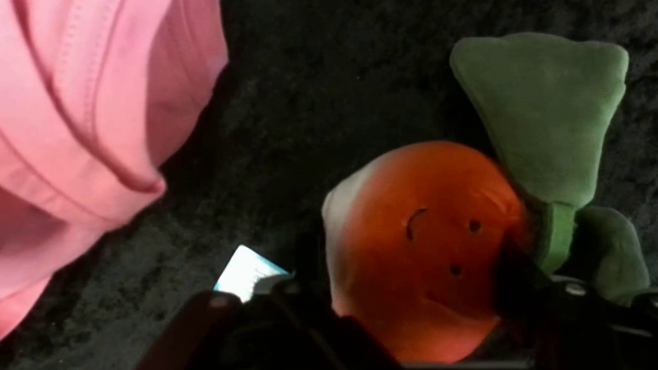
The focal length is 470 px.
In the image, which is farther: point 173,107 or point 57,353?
point 57,353

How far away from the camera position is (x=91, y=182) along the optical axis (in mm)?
116

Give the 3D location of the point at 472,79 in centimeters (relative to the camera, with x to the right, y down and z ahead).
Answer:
(5.8, -4.2, 19.1)

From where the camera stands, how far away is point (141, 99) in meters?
0.114

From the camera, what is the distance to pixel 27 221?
0.128 m

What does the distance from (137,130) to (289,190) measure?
0.307 ft

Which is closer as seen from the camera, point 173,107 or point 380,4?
point 173,107

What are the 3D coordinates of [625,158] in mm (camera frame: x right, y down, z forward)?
(135, -12, 216)

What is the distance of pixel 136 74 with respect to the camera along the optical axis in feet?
0.368

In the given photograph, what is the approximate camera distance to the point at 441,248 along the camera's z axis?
14.5cm

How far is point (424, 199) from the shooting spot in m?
0.147

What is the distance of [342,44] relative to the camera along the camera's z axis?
0.197 m

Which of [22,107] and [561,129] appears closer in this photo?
[22,107]

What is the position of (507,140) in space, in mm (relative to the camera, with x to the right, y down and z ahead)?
(66, -16, 174)

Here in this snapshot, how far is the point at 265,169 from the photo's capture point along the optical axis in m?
0.200

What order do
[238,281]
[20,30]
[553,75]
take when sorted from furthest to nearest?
[238,281] > [553,75] > [20,30]

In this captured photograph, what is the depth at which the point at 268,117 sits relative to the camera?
198 millimetres

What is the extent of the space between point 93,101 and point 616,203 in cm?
21.9

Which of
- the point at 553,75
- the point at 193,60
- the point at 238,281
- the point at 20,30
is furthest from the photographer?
the point at 238,281

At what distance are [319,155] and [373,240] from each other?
0.218 ft

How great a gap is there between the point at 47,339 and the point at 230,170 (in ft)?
0.358

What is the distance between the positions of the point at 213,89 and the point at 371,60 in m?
0.067

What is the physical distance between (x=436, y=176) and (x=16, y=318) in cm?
15.2
